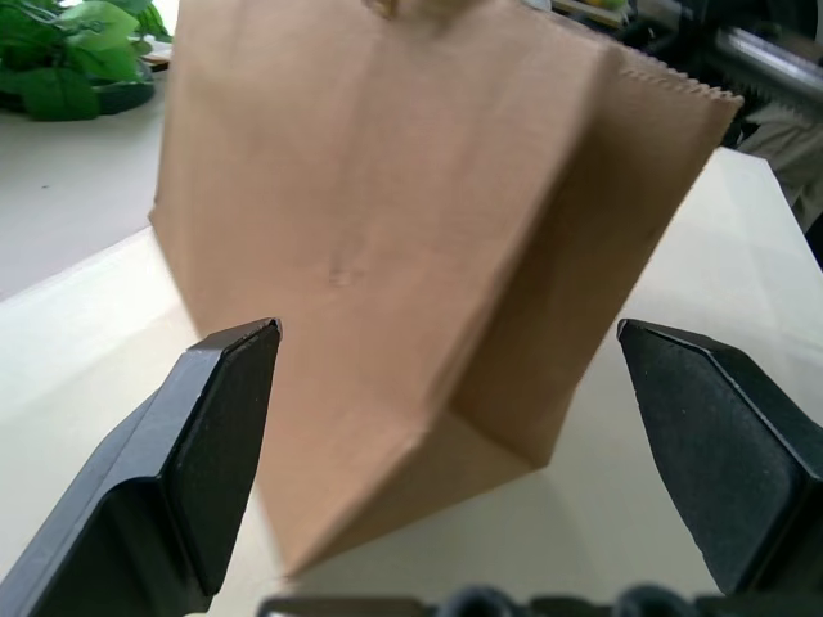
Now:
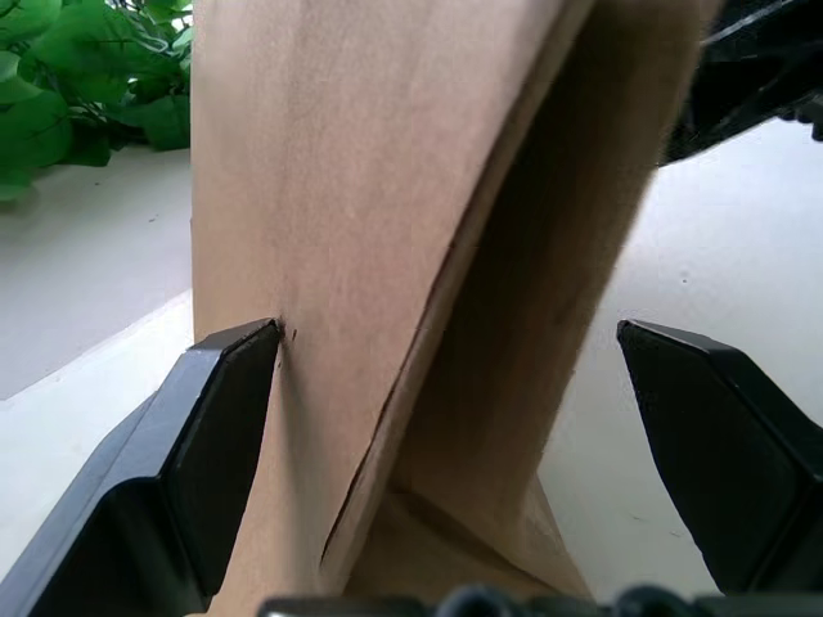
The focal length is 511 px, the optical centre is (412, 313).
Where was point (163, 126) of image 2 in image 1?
[45, 97]
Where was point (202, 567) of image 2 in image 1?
on the gripper
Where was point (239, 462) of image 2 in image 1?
on the gripper
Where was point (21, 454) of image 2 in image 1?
out of view
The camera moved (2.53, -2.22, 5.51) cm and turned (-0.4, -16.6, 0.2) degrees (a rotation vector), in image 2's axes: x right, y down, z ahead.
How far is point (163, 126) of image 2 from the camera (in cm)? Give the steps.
Match in image 1: (45, 97)
Lens distortion: too large to triangulate
Depth ~ 33.7 cm
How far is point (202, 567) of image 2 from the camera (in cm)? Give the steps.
Match in image 1: it moves with the camera, so can't triangulate
Depth ~ 6.6 cm
